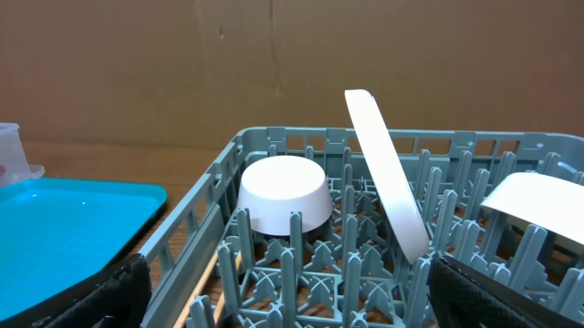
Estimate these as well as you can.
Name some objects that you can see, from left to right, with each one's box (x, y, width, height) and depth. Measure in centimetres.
- blue tray: [0, 179, 167, 142]; 40.5 cm
- gray dish rack: [140, 127, 444, 201]; 22.8 cm
- white bowl: [237, 156, 95, 80]; 32.3 cm
- white plate: [345, 90, 84, 173]; 22.4 cm
- white plate: [481, 172, 103, 72]; 25.5 cm

